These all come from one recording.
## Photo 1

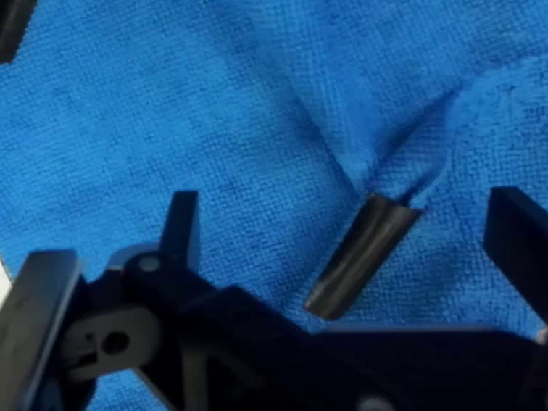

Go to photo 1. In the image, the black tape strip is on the right.
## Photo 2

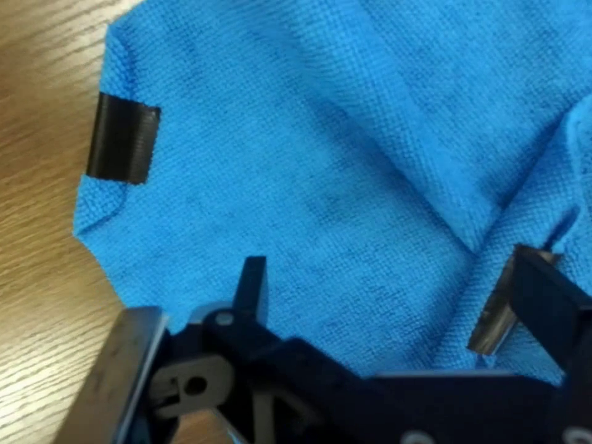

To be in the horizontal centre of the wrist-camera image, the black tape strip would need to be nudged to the right.
